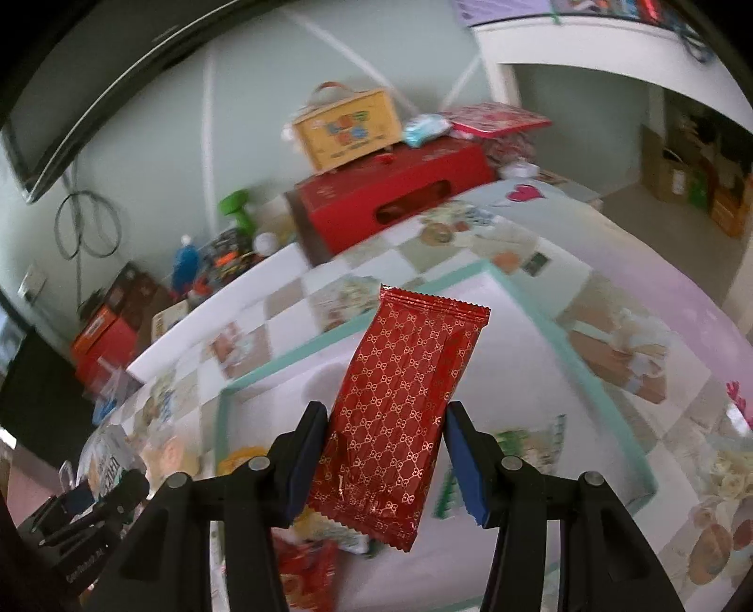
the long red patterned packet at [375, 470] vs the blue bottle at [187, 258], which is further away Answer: The blue bottle.
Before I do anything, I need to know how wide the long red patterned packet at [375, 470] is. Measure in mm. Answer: About 45 mm.
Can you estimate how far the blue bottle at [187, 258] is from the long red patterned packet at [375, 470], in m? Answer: About 0.639 m.
